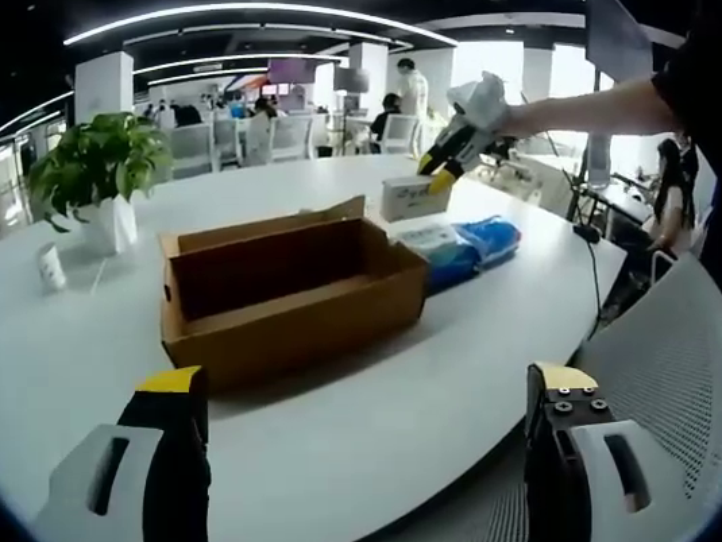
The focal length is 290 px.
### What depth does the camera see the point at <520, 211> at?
76.1 cm.

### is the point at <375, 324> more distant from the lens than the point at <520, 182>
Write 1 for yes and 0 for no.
0

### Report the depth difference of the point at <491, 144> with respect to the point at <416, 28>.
-353.0 cm.

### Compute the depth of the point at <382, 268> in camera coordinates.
41.2 cm.

